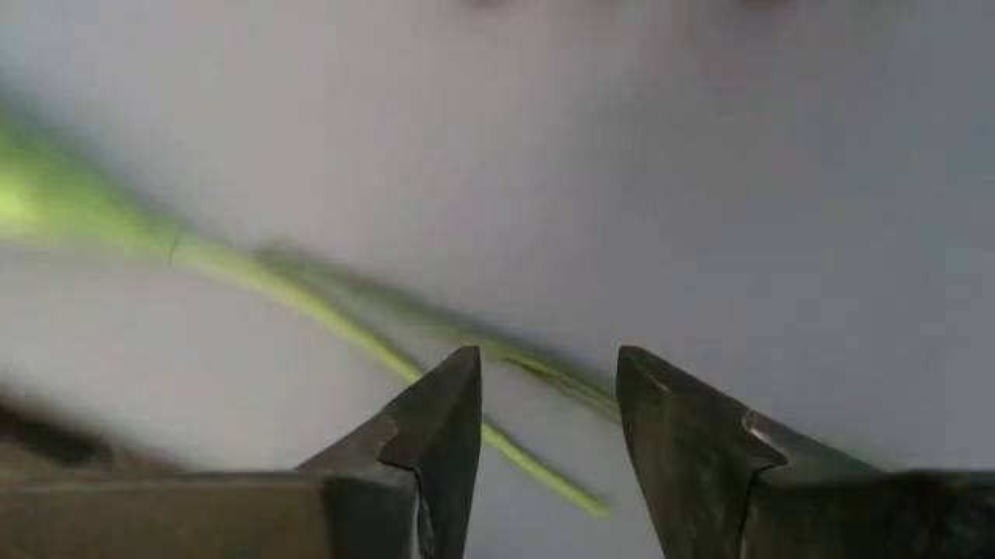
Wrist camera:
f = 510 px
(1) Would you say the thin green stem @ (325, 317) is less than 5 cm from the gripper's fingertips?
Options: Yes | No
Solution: No
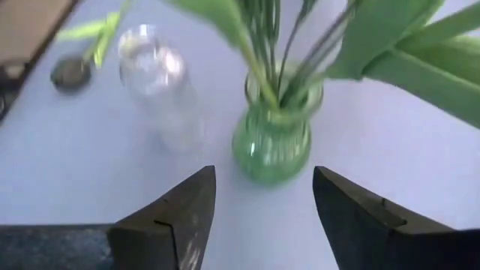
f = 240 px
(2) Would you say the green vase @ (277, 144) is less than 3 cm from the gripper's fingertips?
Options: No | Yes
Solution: No
